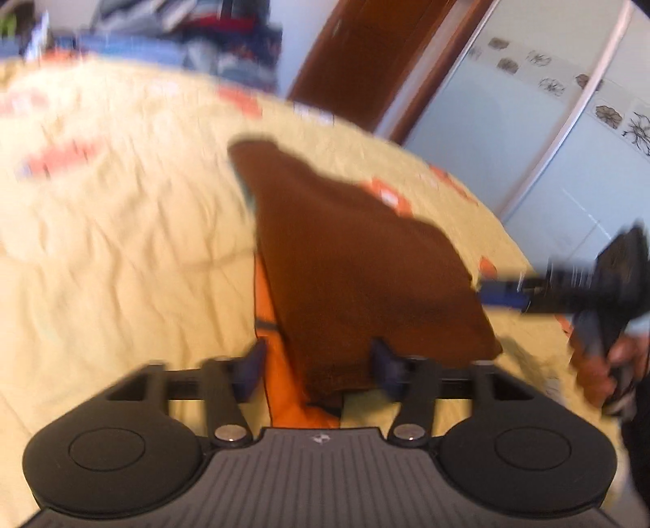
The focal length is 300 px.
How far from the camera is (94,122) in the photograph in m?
0.249

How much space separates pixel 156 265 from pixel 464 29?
1749mm

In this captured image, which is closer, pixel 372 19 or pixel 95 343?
pixel 95 343

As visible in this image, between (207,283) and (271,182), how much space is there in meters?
0.107

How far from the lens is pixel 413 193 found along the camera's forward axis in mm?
542

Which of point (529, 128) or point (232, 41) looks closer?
point (529, 128)

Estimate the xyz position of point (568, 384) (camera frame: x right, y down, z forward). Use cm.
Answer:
(39.4, 18.0, 33.7)

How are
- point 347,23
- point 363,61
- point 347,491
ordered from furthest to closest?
point 363,61
point 347,23
point 347,491

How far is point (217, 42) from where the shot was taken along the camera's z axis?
1377 millimetres

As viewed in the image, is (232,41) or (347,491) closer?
(347,491)

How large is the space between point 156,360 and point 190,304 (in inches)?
1.77

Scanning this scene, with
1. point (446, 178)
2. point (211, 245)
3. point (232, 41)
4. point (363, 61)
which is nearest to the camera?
point (211, 245)

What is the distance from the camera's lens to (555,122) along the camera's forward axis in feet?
2.492

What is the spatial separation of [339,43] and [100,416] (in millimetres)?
2626

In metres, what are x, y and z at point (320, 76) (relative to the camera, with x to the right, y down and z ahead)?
(-0.002, -1.575, 2.110)

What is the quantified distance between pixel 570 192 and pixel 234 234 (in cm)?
104.6

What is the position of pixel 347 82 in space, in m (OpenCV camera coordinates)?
(0.220, -1.590, 2.204)

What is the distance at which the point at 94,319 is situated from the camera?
13.3 centimetres

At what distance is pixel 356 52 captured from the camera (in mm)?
2004

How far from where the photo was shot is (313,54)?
1.947 m

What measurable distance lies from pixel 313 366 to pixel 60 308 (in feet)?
0.482

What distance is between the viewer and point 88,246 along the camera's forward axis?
0.159 meters

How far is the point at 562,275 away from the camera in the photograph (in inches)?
6.82
